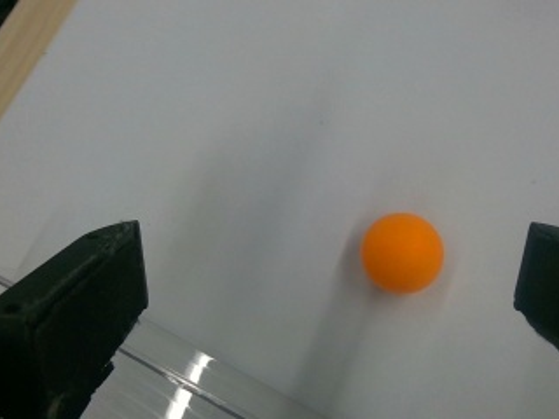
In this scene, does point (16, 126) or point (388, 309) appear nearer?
point (388, 309)

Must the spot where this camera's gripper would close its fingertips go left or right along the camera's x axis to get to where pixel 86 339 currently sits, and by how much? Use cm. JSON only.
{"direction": "left", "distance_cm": 4.9}

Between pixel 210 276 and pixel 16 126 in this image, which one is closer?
pixel 210 276

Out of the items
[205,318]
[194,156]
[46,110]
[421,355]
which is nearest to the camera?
[421,355]

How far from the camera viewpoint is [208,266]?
0.760 feet

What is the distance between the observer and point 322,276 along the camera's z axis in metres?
0.215

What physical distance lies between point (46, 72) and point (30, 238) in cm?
14.0

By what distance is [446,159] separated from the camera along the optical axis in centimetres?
21.7

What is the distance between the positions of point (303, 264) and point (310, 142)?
0.077m

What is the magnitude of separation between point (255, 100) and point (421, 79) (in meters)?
0.109

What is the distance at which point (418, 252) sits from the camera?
0.573ft

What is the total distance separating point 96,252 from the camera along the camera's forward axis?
75mm

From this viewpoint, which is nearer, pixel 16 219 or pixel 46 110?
pixel 16 219

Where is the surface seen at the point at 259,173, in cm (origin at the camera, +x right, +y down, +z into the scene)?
(-1.3, -2.3, 24.1)

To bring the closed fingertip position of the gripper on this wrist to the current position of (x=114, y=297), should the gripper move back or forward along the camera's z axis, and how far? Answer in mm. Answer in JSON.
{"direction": "back", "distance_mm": 36}

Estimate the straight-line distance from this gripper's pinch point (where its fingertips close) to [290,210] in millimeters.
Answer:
117

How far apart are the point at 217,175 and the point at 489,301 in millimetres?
174

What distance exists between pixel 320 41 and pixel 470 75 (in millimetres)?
103

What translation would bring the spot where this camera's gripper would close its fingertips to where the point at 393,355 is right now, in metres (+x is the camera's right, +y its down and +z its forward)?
(0.045, 0.069, 0.083)

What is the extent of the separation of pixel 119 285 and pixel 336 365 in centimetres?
15.2

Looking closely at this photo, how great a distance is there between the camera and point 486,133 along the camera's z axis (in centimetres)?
21.6

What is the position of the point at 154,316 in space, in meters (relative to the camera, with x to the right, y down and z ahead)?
(-0.074, 0.064, 0.229)

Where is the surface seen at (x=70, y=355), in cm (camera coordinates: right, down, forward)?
(-3.5, 2.4, 6.5)

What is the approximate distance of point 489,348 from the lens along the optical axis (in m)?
0.186

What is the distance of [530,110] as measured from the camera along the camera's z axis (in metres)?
0.215

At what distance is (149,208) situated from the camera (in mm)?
252

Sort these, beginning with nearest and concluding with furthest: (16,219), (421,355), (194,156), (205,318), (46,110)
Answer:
(421,355), (205,318), (194,156), (16,219), (46,110)
